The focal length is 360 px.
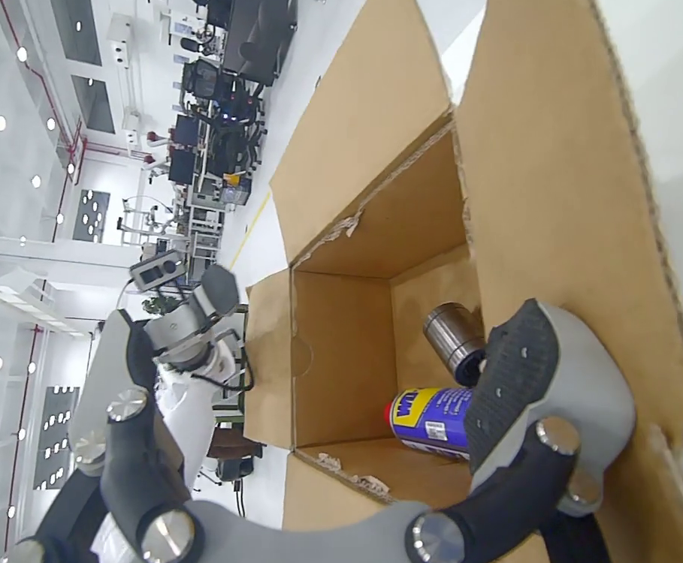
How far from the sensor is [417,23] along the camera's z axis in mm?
237

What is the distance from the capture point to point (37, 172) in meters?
5.751

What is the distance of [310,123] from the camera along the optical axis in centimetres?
38.0

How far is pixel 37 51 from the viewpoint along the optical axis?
501.9 cm

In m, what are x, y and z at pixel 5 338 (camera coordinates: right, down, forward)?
(-5.619, 0.954, 5.452)

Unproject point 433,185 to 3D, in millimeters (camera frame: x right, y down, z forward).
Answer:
(70, -75, 289)

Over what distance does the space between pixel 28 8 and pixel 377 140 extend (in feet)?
23.294

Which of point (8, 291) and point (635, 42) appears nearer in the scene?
point (635, 42)

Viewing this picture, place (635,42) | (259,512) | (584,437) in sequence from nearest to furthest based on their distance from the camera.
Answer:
(584,437) < (635,42) < (259,512)

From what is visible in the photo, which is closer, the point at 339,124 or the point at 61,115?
the point at 339,124

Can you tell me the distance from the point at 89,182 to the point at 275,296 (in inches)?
295.68

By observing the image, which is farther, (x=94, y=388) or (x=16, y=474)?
(x=16, y=474)

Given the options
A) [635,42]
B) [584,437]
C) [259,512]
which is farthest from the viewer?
[259,512]

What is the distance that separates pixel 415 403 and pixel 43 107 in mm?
7905

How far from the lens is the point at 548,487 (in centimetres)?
6.3

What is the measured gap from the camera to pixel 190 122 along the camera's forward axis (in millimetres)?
4588

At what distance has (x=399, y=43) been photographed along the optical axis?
0.825 feet

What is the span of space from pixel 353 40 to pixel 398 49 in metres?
0.064

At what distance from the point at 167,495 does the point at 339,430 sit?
0.453 metres

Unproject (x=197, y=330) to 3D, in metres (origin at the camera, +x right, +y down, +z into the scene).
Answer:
(-0.165, 0.056, 0.397)

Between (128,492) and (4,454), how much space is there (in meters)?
7.823

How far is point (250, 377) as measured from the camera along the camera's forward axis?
21.58 inches

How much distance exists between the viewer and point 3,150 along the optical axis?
488.4cm
